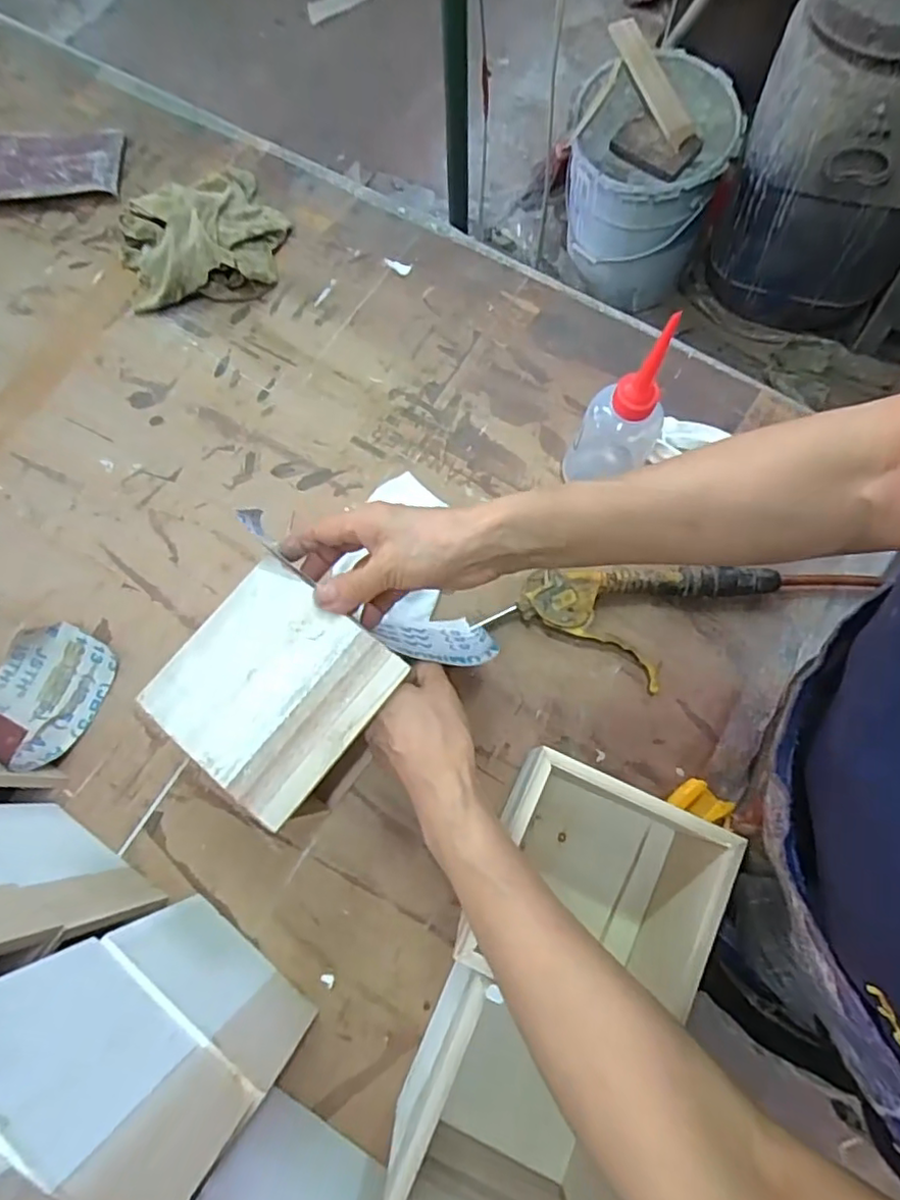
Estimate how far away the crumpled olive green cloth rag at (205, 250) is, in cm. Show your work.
Edges: (122, 252), (291, 224)
True size: about 16.1 cm
Apparent size = sqrt((291 - 122)^2 + (252 - 224)^2) = 171 px
Focal length: about 630 px
Depth = focal length * true size / apparent size = 630 * 16.1 / 171 = 59.3 cm
